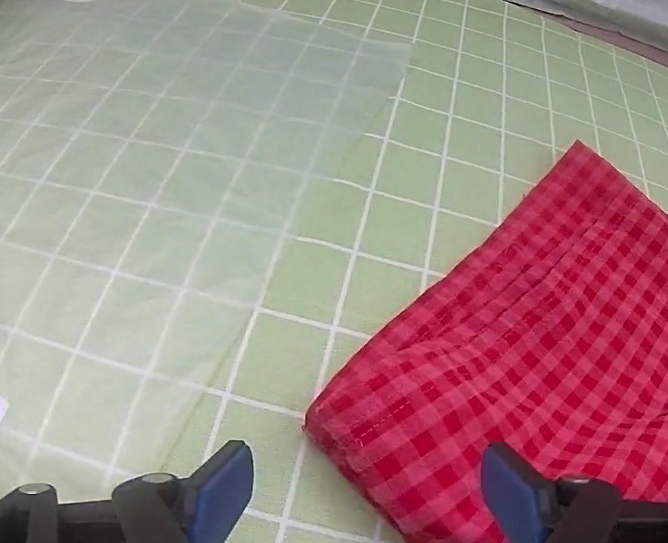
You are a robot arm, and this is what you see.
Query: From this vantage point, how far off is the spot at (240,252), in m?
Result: 0.284 m
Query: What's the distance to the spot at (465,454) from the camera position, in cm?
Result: 19.6 cm
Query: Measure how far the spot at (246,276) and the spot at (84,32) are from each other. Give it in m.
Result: 0.282 m
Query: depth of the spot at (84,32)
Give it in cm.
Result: 39.5 cm
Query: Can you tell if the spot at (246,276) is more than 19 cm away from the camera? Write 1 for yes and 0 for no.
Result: 1
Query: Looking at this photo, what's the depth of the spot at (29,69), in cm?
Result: 36.4 cm
